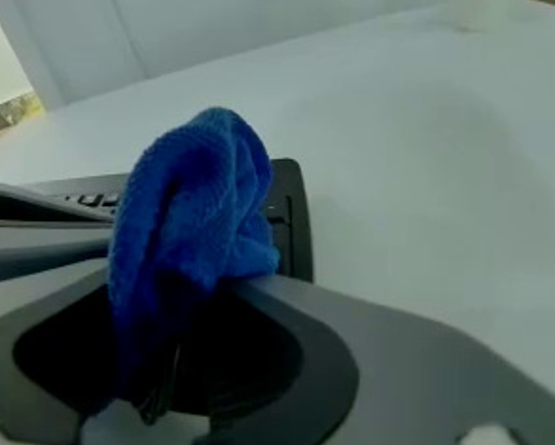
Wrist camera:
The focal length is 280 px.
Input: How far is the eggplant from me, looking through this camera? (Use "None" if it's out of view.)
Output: None
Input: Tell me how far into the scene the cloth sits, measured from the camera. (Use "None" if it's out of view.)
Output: about 7.6 centimeters
